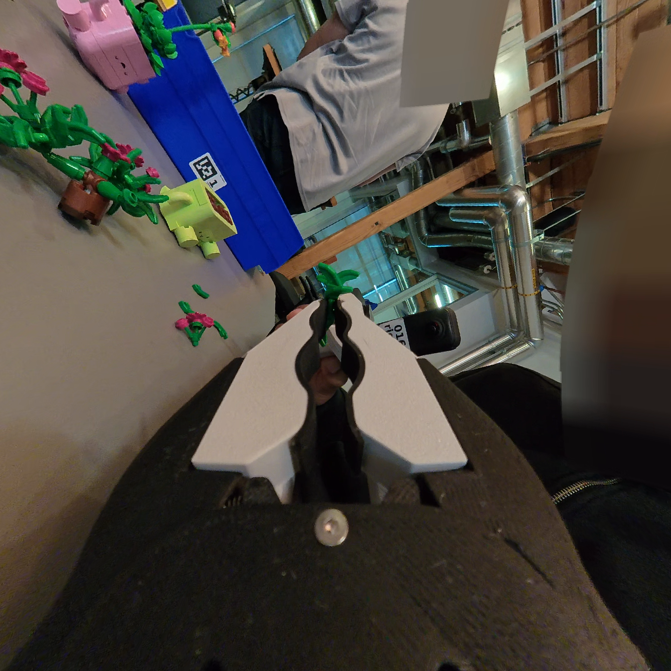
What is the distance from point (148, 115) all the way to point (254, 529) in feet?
1.52

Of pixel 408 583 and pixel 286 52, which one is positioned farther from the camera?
pixel 286 52

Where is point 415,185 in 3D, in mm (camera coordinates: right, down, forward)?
(1092, -2045, 3835)

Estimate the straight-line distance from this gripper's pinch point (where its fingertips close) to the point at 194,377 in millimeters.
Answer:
96

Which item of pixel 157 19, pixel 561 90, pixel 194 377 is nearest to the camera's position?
pixel 194 377

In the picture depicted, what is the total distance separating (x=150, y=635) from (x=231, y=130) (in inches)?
17.42

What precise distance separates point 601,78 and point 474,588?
3.51 metres

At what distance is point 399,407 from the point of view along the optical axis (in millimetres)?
79

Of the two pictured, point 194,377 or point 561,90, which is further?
point 561,90

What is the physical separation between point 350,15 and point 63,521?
1387 mm

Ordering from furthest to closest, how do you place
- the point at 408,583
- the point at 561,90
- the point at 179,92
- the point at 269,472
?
the point at 561,90
the point at 179,92
the point at 269,472
the point at 408,583

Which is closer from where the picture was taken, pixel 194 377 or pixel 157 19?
pixel 194 377

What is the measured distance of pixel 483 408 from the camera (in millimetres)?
332

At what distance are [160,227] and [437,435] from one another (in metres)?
0.26

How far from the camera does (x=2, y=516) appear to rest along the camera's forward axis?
0.07 m

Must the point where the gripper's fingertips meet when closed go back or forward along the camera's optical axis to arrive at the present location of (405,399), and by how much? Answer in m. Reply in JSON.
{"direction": "back", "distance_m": 0.072}

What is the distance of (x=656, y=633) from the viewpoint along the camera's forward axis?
163 mm

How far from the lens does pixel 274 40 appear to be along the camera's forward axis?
4.83 metres

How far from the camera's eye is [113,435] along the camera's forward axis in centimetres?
10.4

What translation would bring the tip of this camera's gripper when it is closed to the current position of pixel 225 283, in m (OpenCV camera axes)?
(-0.125, -0.044, 0.168)

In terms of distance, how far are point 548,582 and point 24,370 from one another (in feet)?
0.46

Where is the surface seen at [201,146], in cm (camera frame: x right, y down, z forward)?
(-16.9, -23.9, 35.6)

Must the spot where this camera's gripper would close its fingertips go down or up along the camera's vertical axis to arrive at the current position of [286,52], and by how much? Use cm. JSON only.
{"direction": "up", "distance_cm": 484.4}

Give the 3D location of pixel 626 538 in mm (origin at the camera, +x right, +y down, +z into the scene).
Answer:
(204, 143, 198)

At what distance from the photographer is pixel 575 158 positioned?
100.05 inches

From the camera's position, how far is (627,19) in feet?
6.29

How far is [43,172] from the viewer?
0.14 metres
